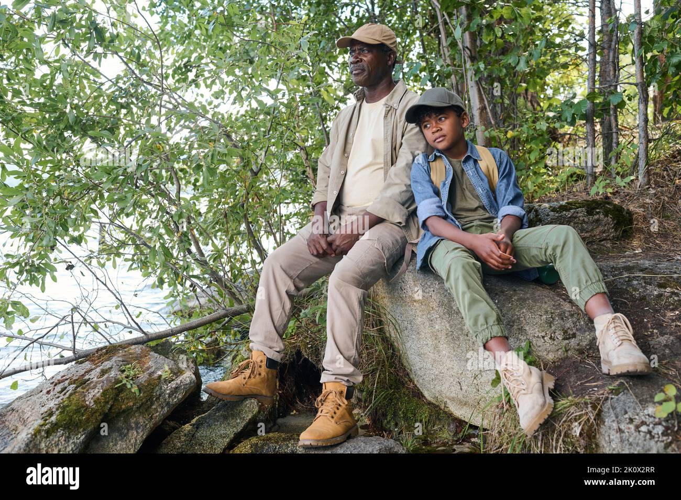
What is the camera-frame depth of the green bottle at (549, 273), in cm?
310.0
